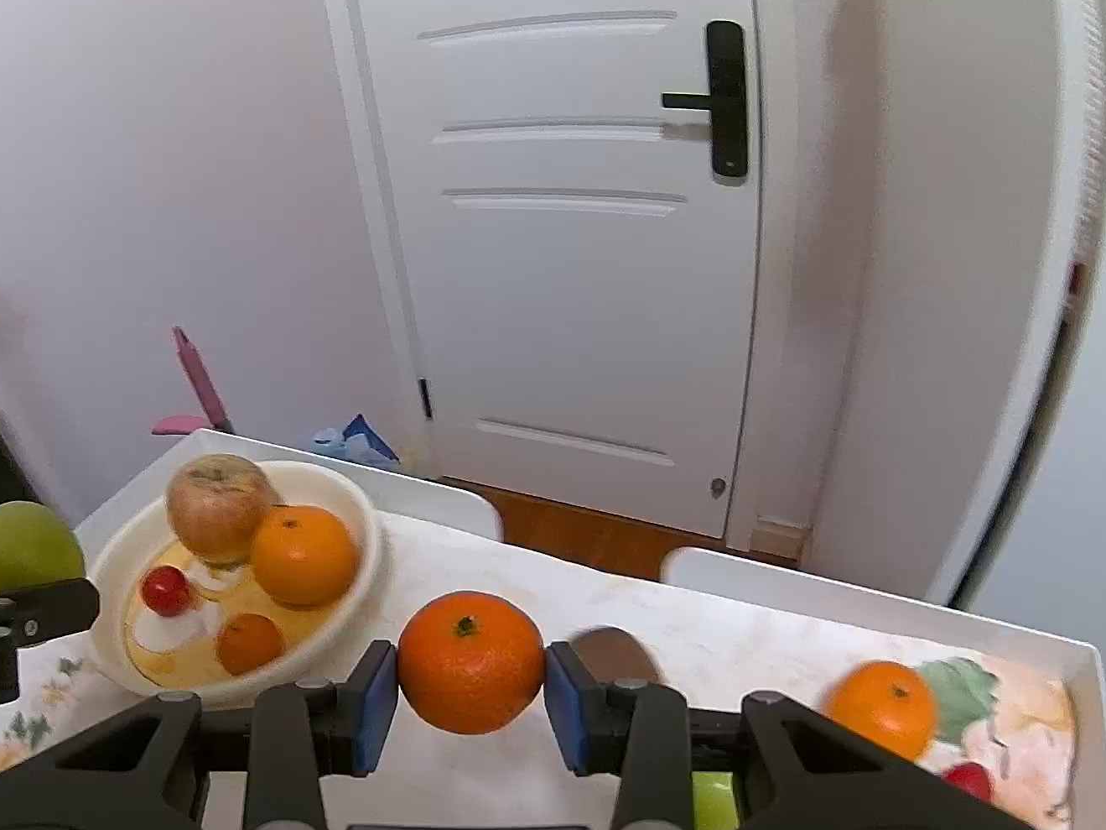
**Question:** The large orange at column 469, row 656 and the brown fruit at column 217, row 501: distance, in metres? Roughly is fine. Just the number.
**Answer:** 0.28

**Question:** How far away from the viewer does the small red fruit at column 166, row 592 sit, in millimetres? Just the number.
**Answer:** 355

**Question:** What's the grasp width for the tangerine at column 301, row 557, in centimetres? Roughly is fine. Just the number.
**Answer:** 6

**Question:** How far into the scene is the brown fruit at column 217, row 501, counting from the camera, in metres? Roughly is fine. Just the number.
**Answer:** 0.36

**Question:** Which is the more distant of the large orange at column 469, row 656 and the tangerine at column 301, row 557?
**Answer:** tangerine

